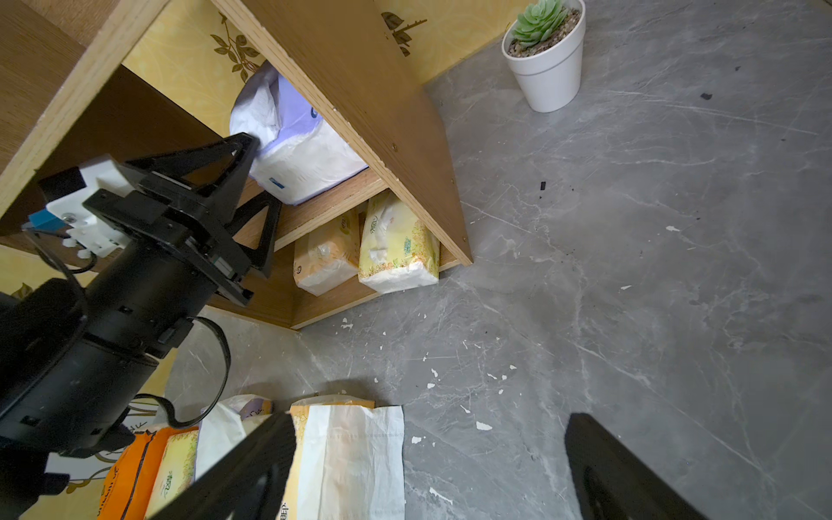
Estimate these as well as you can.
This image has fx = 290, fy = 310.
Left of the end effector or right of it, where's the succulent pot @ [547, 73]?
Easy: right.

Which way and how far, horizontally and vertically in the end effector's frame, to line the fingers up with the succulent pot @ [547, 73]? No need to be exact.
It's 6 inches right and 5 inches up in the gripper's frame.

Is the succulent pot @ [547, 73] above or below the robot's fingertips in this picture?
The succulent pot @ [547, 73] appears above the robot's fingertips in the picture.

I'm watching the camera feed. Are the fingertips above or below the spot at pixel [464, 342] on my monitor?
In the photo, the fingertips are below the spot at pixel [464, 342].

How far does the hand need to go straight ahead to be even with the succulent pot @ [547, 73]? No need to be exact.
About 13 inches.

